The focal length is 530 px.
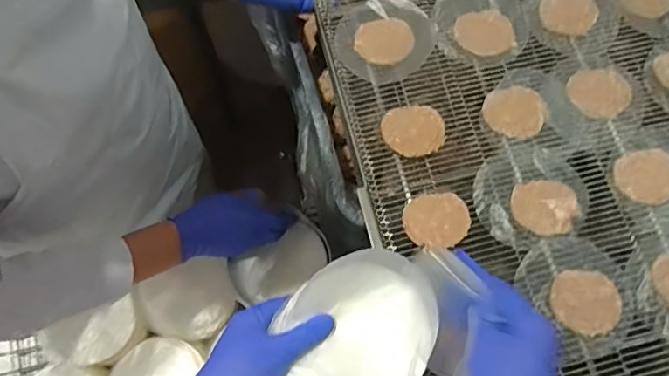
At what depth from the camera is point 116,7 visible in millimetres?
555

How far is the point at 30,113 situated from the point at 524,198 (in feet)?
1.61

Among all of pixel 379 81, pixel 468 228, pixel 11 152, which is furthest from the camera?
pixel 379 81

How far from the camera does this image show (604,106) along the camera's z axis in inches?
24.47

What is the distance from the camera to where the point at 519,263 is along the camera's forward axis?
56.2 cm

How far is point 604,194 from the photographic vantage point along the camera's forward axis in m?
0.59

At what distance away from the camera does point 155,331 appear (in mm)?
753

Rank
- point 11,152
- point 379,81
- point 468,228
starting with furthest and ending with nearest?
point 379,81, point 468,228, point 11,152

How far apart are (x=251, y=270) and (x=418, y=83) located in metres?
0.35

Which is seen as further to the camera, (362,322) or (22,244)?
(22,244)

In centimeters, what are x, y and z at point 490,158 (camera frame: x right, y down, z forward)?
(18.0, -3.4, 60.5)

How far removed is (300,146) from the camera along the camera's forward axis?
852mm

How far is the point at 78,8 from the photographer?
0.49 meters

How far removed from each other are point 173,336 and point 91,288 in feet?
0.68

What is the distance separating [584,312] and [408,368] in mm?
227

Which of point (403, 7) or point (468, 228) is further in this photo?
point (403, 7)

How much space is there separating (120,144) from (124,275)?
14.8 centimetres

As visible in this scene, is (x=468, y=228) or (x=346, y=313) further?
(x=468, y=228)

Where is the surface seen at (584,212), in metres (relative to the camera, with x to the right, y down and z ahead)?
(0.275, 0.027, 0.573)

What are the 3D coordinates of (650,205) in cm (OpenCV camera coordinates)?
(35.5, 2.0, 58.4)

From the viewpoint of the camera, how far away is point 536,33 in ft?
2.15

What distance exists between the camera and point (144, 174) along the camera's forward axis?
0.69m

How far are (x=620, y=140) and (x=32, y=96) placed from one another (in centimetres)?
60.7
